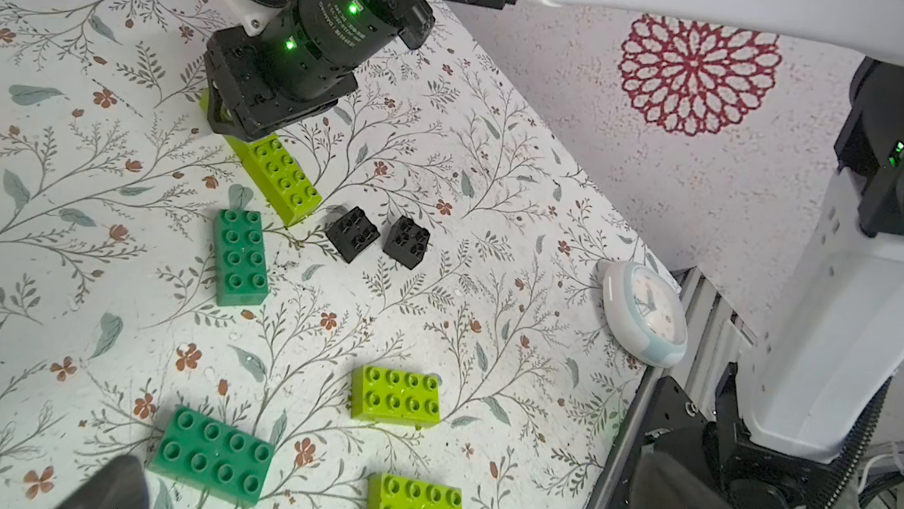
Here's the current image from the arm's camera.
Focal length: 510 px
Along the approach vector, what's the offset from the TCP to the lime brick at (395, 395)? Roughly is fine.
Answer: Around 201 millimeters forward.
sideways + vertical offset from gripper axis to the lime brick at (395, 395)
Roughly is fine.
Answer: Move 2 millimeters left and 200 millimeters down.
